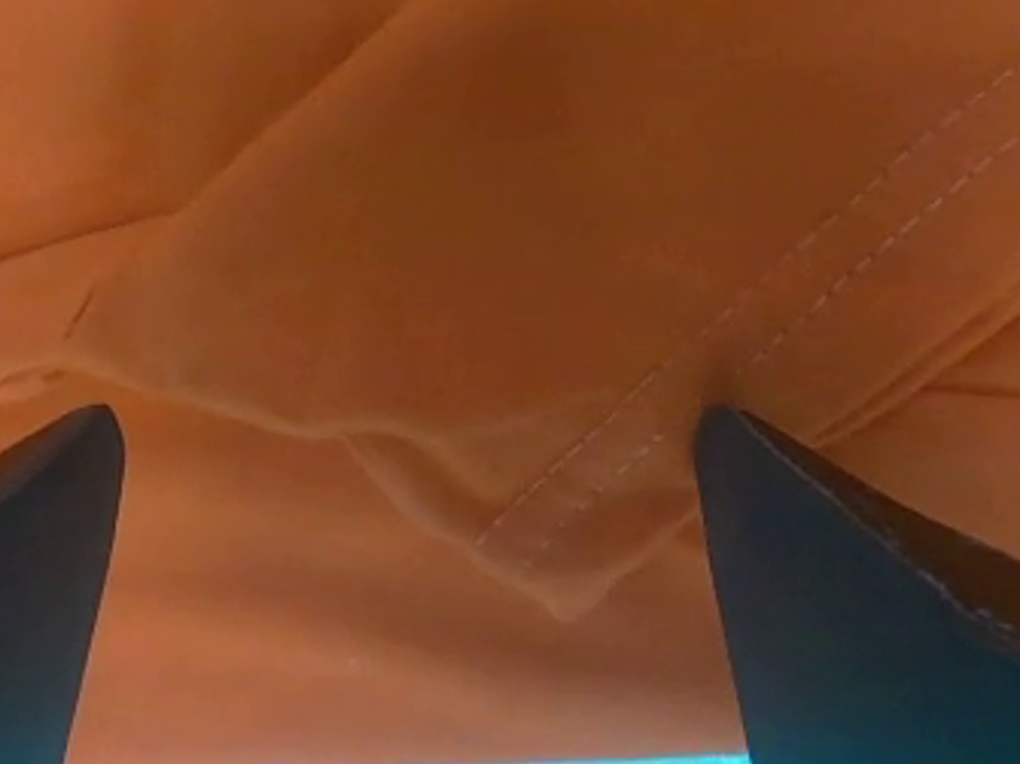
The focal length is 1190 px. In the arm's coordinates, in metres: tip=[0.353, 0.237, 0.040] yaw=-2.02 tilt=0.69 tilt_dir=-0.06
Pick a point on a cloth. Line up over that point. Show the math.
Cloth: at (403, 31)
Spot straight below the gripper: (437, 403)
Offset right in the picture ≈ -0.005 m
Offset up in the picture ≈ 0.050 m
Picture right, in the arm's axes = (cos(yaw), sin(yaw)) = (cos(-2.02), sin(-2.02)) = (-0.434, -0.901)
Picture up, in the arm's axes = (-sin(yaw), cos(yaw)) = (0.901, -0.434)
Move = offset right × picture right + offset up × picture up = -0.005 × (-0.434, -0.901) + 0.050 × (0.901, -0.434) = (0.047, -0.017) m
Goal = tip + move = (0.353, 0.237) + (0.047, -0.017) = (0.400, 0.220) m
Distance to move = √(0.047² + (-0.017)²) = 0.050 m
Lined up to begin with (within 0.02 m)? 0.050 ≥ 0.02, so no
